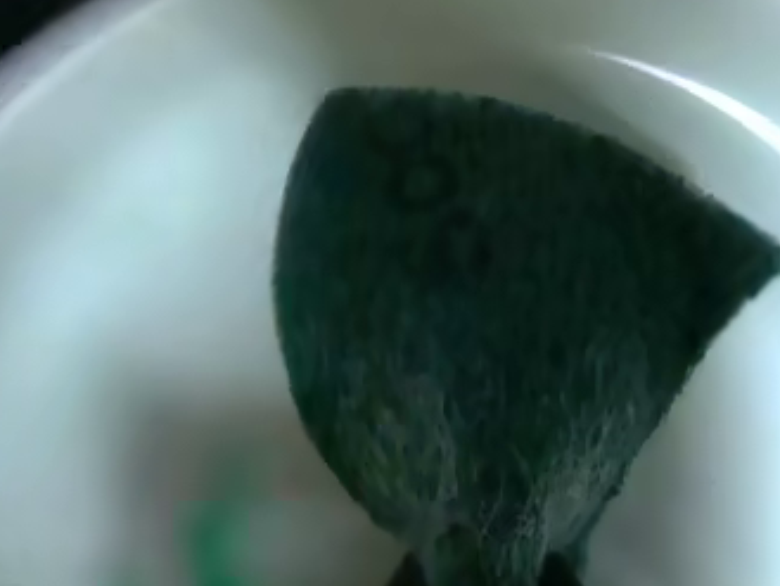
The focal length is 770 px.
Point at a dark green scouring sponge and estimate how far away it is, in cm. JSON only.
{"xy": [489, 345], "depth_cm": 7.9}
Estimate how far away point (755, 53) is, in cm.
12.3
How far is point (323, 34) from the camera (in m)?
0.12
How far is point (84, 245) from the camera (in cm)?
11.3
